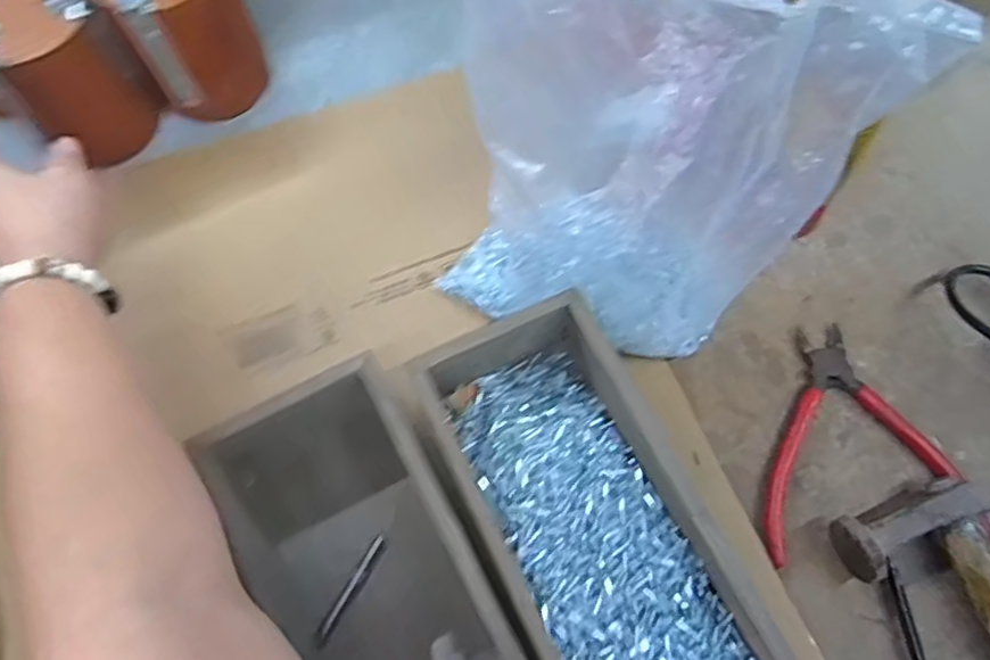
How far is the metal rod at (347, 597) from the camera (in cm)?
36.8
